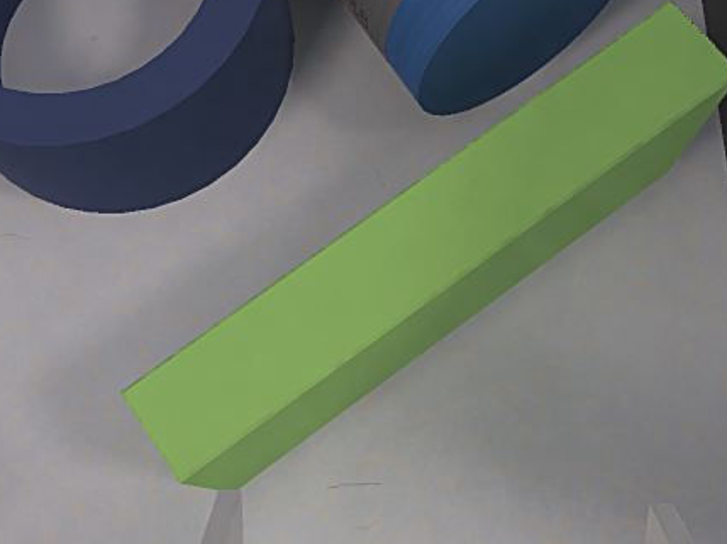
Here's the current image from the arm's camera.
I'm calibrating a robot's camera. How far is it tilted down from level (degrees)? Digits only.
74
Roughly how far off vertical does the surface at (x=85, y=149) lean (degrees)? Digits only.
1
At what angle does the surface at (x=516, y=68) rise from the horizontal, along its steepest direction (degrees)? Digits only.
90
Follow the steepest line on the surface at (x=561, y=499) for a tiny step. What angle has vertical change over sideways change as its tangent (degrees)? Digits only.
0
